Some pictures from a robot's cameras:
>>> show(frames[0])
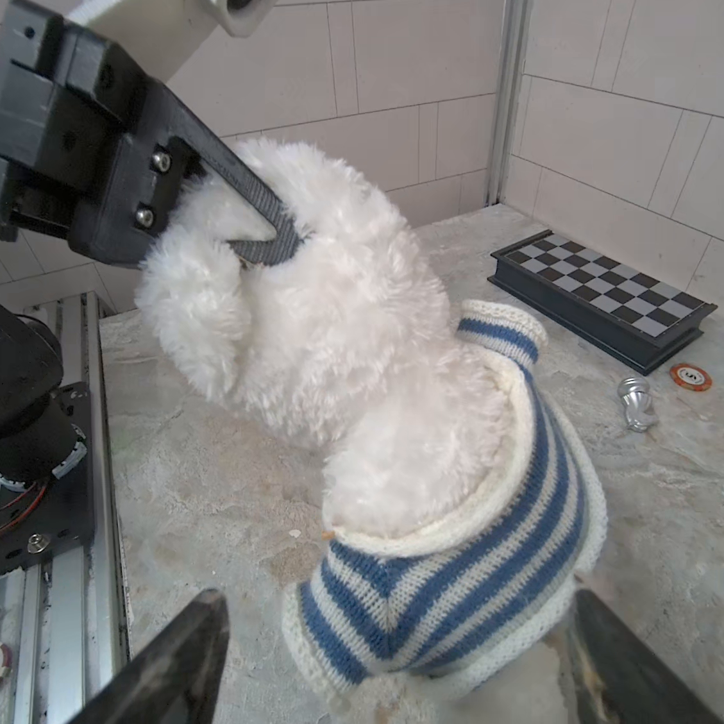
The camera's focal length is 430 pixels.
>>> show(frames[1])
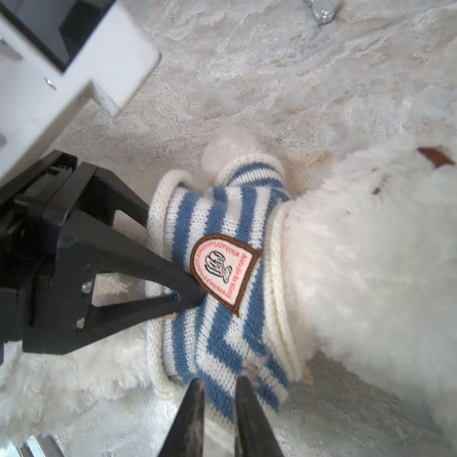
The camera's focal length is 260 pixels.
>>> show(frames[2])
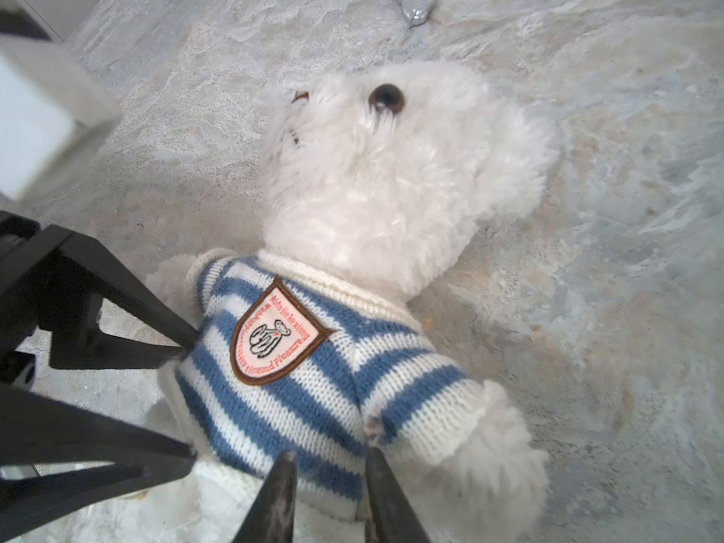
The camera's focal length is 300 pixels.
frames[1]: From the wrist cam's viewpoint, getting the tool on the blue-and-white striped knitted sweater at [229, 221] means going up.
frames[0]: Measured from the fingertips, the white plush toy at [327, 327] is 3.9 inches away.
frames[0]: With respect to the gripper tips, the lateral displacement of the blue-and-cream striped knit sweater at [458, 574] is 1.1 inches right.
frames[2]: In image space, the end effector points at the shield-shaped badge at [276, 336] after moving up.
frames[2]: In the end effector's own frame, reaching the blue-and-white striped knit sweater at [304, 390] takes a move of 0.2 inches left, 0.3 inches up and 0.9 inches forward.
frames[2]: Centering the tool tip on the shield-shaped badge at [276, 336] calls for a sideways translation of 0.7 inches left.
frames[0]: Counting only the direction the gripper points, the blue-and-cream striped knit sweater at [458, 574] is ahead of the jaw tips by 1.9 inches.
